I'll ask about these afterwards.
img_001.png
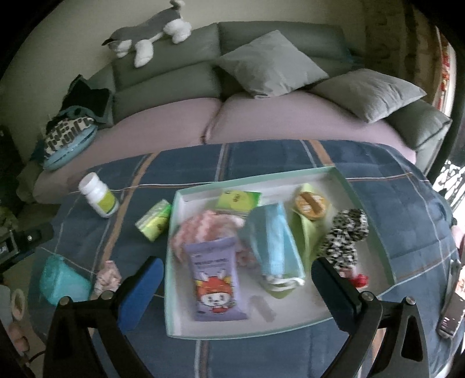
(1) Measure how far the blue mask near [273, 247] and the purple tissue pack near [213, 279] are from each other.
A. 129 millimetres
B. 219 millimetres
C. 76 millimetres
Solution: C.
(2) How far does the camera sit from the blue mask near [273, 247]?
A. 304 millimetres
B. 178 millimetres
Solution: B.
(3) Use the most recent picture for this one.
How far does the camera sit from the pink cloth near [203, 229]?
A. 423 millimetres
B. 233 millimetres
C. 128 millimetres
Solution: B.
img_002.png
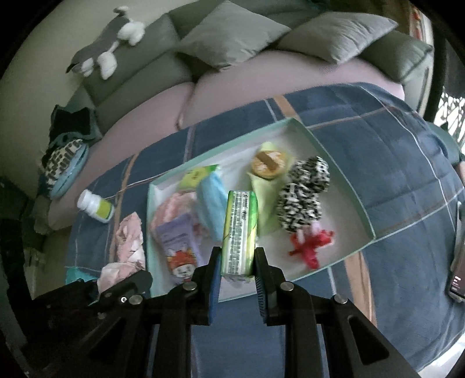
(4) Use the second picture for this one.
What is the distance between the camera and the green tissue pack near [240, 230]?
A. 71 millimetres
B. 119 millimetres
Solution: B.
